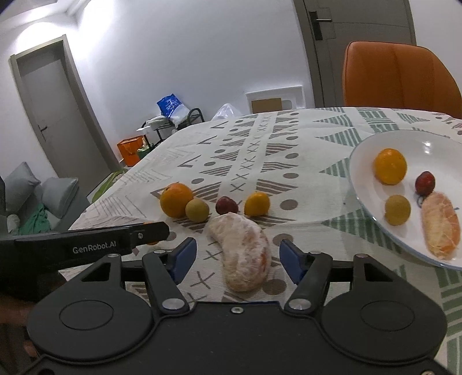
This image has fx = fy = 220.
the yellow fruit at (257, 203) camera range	21.5 centimetres
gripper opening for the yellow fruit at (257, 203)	2.6 centimetres
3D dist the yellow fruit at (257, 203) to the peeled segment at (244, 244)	5.2 centimetres
